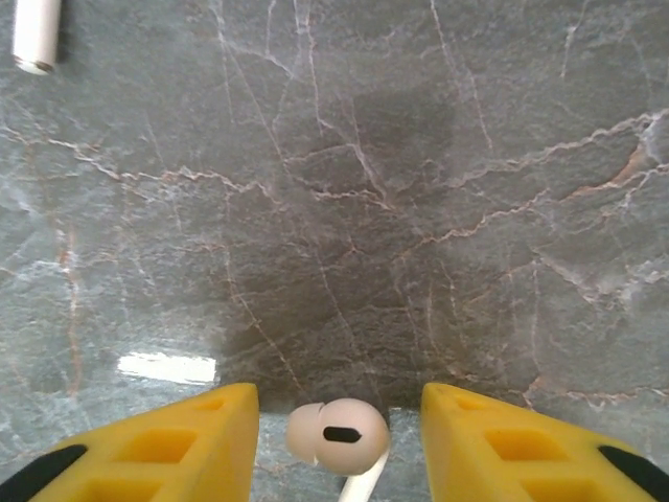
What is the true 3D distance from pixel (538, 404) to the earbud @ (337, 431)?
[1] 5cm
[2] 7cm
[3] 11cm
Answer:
1
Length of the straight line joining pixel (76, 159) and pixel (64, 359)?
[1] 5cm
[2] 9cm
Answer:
1
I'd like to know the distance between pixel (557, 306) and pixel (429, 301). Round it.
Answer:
3cm
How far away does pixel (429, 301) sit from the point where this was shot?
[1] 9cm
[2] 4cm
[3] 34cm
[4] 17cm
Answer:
1
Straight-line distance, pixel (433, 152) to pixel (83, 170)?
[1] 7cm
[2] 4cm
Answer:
1
